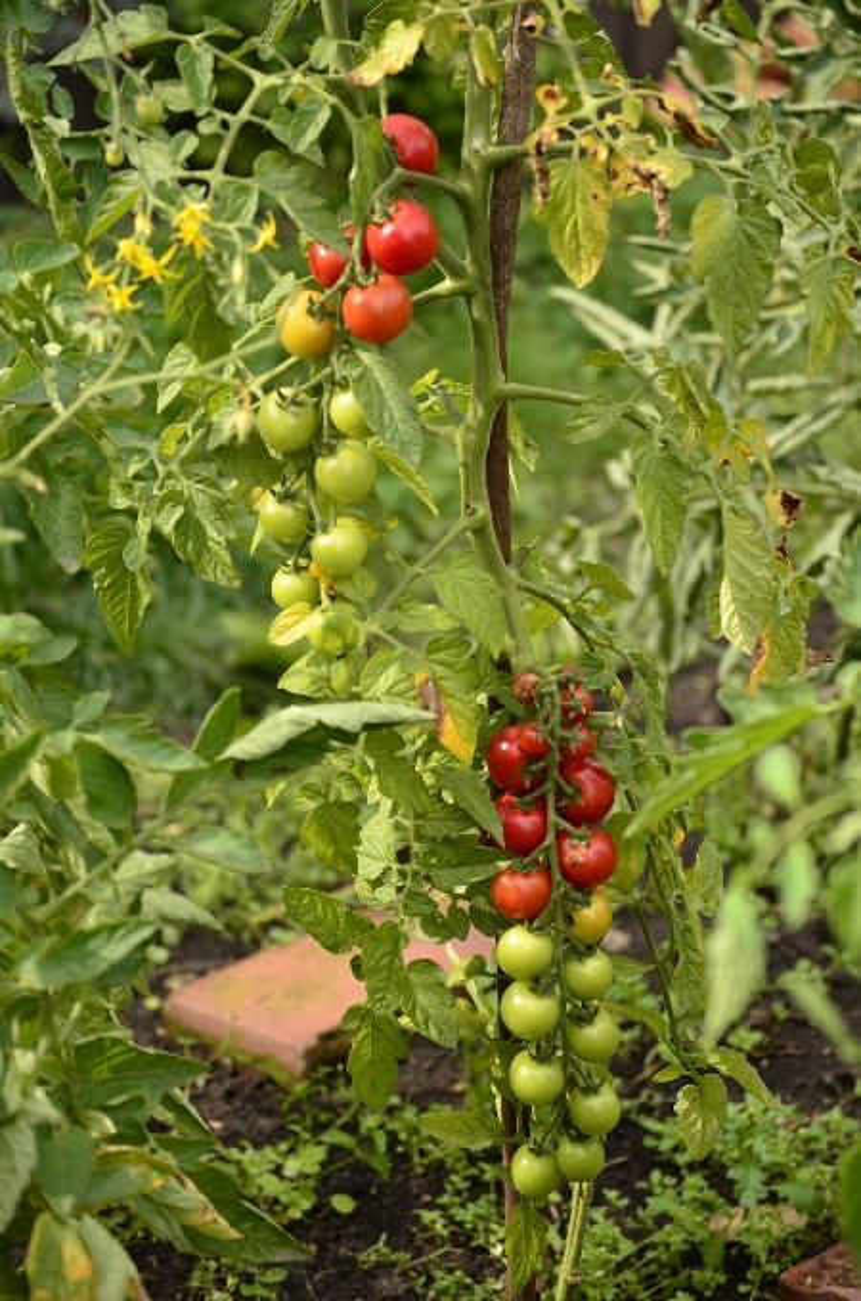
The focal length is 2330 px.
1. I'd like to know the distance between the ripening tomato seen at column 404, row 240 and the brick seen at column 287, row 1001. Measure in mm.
740 mm
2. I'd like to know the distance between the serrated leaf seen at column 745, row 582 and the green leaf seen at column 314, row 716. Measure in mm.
248 mm
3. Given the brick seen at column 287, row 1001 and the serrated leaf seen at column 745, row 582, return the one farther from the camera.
The brick
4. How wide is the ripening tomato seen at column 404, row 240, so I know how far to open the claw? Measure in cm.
3.0 cm
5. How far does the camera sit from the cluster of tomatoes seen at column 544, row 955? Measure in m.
1.016 m
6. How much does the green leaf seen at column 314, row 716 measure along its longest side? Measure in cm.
8.3 cm
